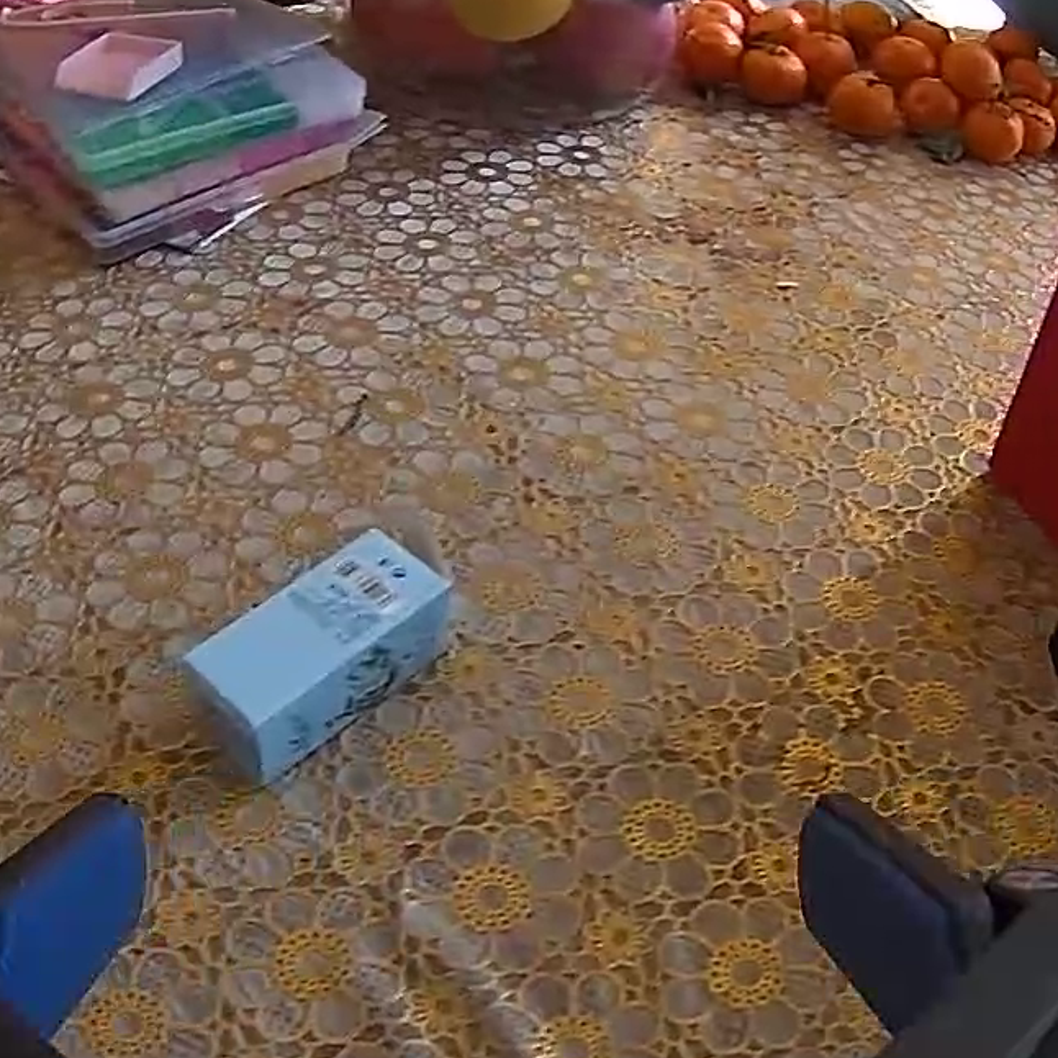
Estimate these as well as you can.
Sliding the blue box at [362, 621] straight sideways out of the frame, which way is the shorter trip, left or right? Answer: left
Would the left arm have the shorter reach to the blue box at [362, 621], if arms stood at the photo's left and right edges? Answer: yes
